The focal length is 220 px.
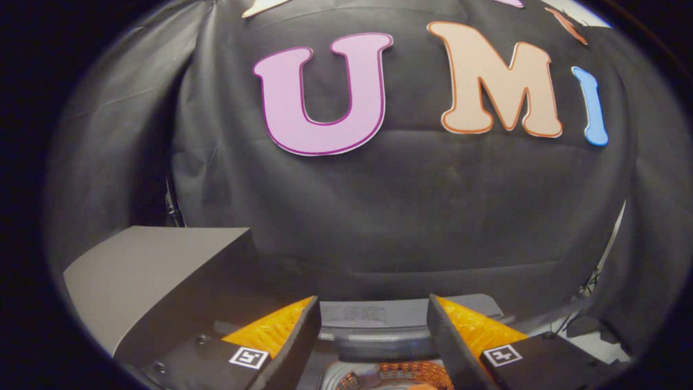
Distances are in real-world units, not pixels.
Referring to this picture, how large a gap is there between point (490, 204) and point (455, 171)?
12.4 centimetres

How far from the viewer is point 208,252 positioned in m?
0.225

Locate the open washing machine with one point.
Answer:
[373, 342]

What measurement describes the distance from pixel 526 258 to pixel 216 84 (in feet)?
3.212

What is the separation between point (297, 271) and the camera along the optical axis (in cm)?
58.8

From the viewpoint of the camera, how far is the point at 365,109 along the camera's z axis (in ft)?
1.367

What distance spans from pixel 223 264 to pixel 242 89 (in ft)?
1.512

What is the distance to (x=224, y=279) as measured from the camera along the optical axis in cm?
22.3

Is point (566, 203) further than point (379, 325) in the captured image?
Yes

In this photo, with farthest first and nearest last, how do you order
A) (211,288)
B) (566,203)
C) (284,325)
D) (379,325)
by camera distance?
(566,203) → (379,325) → (211,288) → (284,325)

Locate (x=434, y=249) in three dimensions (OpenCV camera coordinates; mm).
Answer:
(205, 146, 487)

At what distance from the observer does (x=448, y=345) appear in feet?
0.264

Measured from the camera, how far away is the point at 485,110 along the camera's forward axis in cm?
35.8

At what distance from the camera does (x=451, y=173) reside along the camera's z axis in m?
0.428

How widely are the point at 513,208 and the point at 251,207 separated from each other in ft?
2.130

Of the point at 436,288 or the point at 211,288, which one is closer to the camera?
the point at 211,288

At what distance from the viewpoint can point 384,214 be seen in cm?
48.7

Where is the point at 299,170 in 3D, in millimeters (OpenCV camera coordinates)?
(-106, -65, 500)
